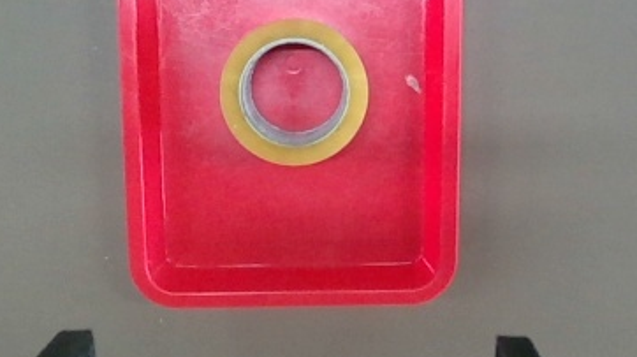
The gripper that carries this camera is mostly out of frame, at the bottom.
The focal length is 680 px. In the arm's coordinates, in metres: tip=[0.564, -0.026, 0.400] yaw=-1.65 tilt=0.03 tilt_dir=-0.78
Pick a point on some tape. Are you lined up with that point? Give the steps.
Tape: at (284, 146)
Spot straight below the gripper: (316, 142)
Gap right in the picture ≈ -0.024 m
Gap up in the picture ≈ -0.002 m
Picture right, in the arm's axes = (cos(yaw), sin(yaw)) = (cos(-1.65), sin(-1.65)) = (-0.079, -0.997)
Picture up, in the arm's axes = (-sin(yaw), cos(yaw)) = (0.997, -0.079)
Move = gap right × picture right + gap up × picture up = -0.024 × (-0.079, -0.997) + (-0.002) × (0.997, -0.079) = (0.000, 0.024) m
Target = tip + move = (0.564, -0.026) + (0.000, 0.024) = (0.564, -0.002) m
Distance to move = √(0.000² + 0.024²) = 0.024 m
Lined up (within 0.02 m)? 0.024 ≥ 0.02, so no
